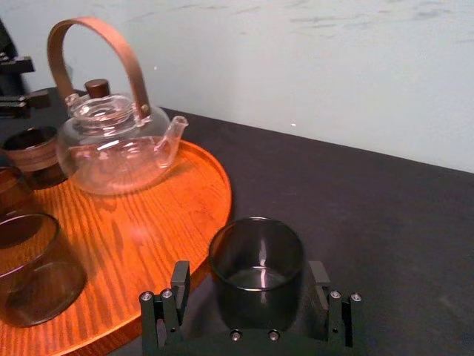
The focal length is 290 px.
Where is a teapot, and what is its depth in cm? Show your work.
Position in the image: (117, 144)
Opposite edges: (112, 27), (127, 191)
Span in pixels = sqrt((127 - 112)^2 + (191 - 27)^2) = 165 px
Physical span ≈ 17.6 cm
Depth = focal length * physical span / span in pixels = 290 * 17.6 / 165 = 30.9 cm
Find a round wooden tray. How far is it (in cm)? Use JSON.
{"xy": [129, 239], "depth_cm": 29.5}
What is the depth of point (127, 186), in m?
0.34
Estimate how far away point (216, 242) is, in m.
0.22
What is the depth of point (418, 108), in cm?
34.9
